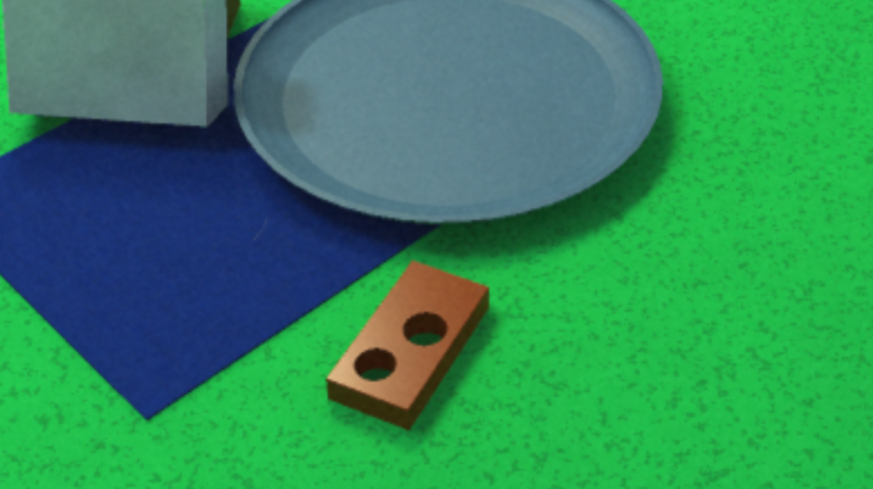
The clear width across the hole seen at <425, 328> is 2 cm.
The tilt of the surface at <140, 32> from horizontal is 68 deg.
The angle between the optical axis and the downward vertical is 45 deg.
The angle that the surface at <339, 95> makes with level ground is 0 deg.
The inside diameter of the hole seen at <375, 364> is 2 cm.
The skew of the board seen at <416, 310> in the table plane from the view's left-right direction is 63 deg.
